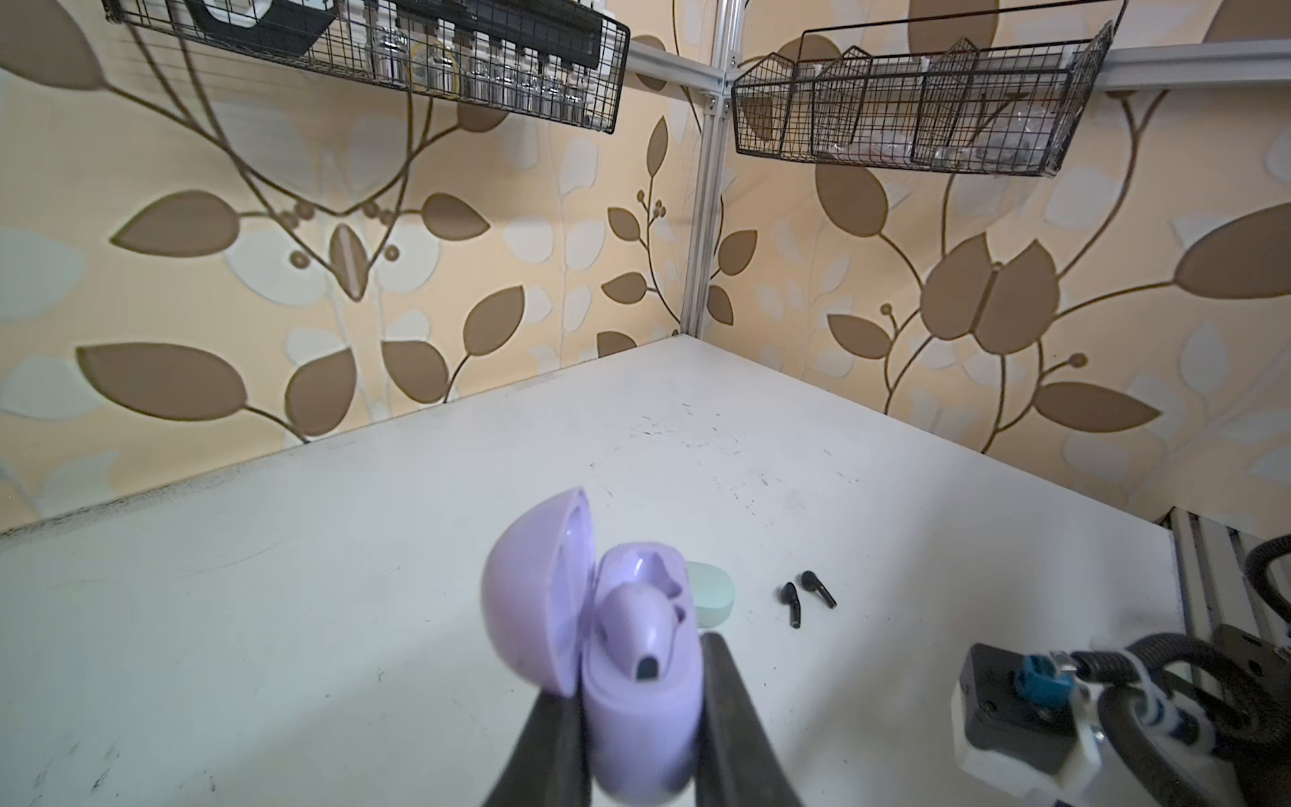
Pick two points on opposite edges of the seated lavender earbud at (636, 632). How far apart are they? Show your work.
Physical size ≈ 1.2 cm
Opposite edges: (606, 648), (675, 613)
Size in pixels = √((675 - 606)² + (648 - 613)²) = 77 px
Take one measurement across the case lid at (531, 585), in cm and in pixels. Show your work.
Physical size ≈ 1.9 cm
Opposite edges: (482, 579), (589, 594)
Size in pixels = √((589 - 482)² + (594 - 579)²) = 108 px
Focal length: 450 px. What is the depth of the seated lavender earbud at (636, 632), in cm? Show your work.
Distance = focal length · physical size / size in pixels = 450 · 1.2 / 77 = 7.0 cm
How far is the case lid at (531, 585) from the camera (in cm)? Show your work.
Distance = focal length · physical size / size in pixels = 450 · 1.9 / 108 = 7.9 cm
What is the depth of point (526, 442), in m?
0.532
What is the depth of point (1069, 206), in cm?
52.8
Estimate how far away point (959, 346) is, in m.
0.640
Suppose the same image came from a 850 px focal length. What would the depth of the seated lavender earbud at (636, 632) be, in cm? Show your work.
Distance = focal length · physical size / size in pixels = 850 · 1.2 / 77 = 13.2 cm
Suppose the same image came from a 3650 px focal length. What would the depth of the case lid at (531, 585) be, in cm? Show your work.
Distance = focal length · physical size / size in pixels = 3650 · 1.9 / 108 = 64.2 cm
